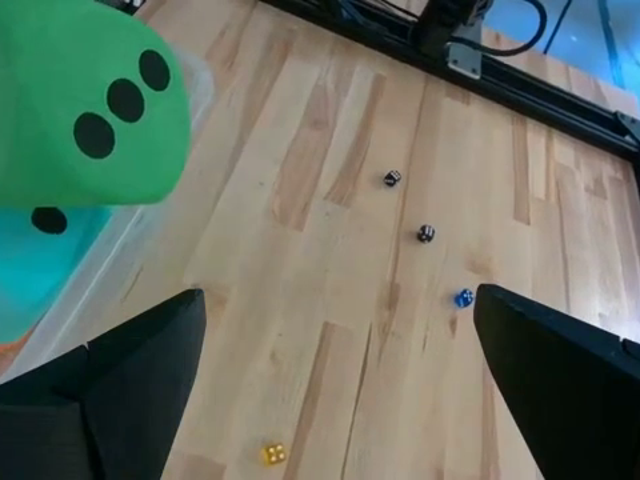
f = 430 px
Please report how much more distance separates the camera from the point at (x=239, y=24) than from the point at (x=384, y=252). (Unit: inches) -> 4.1 inches
Find the distance between the point at (x=263, y=326) and the camera. (Unit: inches) -> 14.8 inches
Work out which of the point at (x=28, y=218) and the point at (x=287, y=140) is closer to the camera. -> the point at (x=28, y=218)
Does the point at (x=227, y=79) fall at a range of less than 26 inches from the camera? Reply YES or NO. -> YES
Give the depth of the point at (x=219, y=87) relative to the camera. (Unit: inches) -> 19.5 inches
